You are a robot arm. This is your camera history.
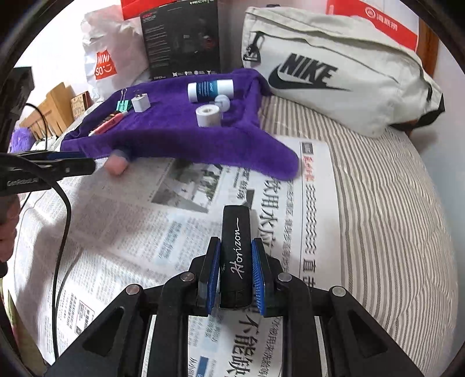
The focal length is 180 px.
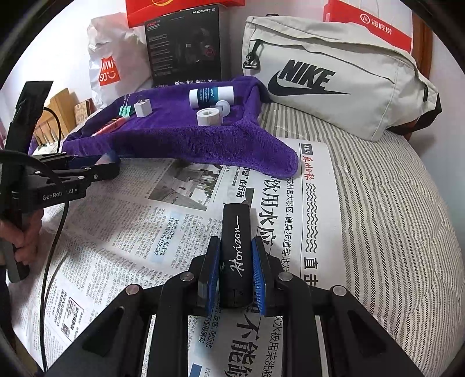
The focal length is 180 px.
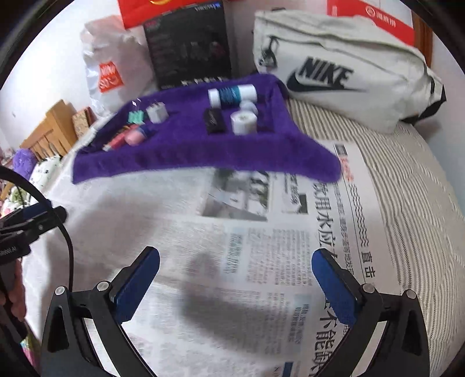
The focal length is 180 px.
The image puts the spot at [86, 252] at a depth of 137 millimeters.
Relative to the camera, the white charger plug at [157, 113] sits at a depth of 267 millimeters.
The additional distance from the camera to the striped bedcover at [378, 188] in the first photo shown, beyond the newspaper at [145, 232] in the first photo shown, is 26 millimeters.
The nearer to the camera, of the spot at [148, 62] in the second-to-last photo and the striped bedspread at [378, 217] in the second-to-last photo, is the striped bedspread at [378, 217] in the second-to-last photo.
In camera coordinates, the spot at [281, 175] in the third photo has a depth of 179 millimeters.
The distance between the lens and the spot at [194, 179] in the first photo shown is 176 millimeters.
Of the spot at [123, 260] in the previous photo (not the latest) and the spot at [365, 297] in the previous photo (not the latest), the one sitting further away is the spot at [123, 260] in the previous photo (not the latest).
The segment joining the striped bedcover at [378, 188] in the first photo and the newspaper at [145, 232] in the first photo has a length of 256 millimeters.
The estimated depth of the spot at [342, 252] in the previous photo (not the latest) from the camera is 116 millimeters.
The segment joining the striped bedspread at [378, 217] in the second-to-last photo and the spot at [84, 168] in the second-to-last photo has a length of 300 millimeters.
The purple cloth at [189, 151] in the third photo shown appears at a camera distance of 177 millimeters.
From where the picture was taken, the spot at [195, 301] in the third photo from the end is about 68 millimeters away.
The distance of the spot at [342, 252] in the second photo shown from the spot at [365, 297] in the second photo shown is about 42 millimeters.
